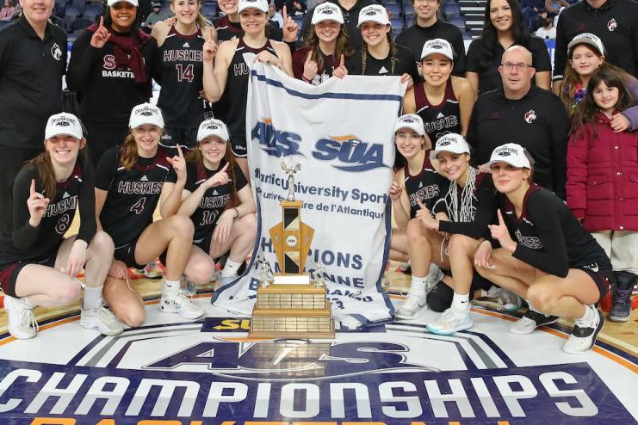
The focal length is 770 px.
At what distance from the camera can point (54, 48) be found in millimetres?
4500

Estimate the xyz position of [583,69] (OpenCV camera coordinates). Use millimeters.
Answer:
(1485, -805, 4345)

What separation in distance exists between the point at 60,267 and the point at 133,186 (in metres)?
0.64

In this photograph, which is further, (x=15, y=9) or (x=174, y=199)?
(x=15, y=9)

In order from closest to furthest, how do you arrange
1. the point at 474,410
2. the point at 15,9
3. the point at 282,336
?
the point at 474,410 < the point at 282,336 < the point at 15,9

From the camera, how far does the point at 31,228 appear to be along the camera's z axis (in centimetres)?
396

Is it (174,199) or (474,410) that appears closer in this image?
(474,410)

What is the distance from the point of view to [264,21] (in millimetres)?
4816

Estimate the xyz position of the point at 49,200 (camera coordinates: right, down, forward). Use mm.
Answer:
(-1394, -65, 3995)

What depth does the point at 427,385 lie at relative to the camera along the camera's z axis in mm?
3522

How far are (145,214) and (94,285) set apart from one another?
561 millimetres

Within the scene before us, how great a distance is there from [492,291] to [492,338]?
0.75m

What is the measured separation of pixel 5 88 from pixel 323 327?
224cm

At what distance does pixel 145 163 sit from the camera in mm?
4525

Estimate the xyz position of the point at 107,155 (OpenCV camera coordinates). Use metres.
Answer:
(-1.24, -0.33, 4.51)

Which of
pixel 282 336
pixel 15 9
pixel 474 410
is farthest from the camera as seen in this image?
pixel 15 9

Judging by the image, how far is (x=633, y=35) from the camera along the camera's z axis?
4.66 m

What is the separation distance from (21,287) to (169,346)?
84 cm

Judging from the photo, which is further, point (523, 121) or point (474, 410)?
point (523, 121)

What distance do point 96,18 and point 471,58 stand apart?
11356 millimetres

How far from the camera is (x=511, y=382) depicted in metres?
3.56

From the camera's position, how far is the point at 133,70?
190 inches

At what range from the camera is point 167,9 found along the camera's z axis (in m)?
14.8
